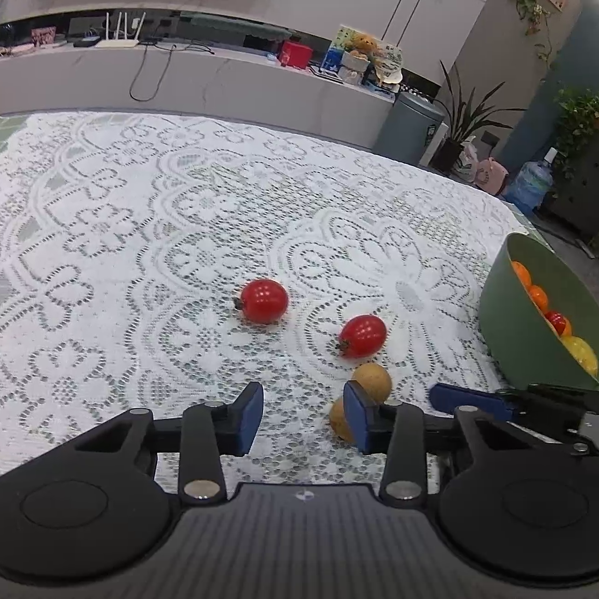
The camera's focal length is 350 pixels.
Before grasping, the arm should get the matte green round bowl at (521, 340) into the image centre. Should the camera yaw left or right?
right
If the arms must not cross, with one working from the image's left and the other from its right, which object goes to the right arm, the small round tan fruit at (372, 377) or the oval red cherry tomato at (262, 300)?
the small round tan fruit
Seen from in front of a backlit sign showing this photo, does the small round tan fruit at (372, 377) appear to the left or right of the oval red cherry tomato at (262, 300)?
right
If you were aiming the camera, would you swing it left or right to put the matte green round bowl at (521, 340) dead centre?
right
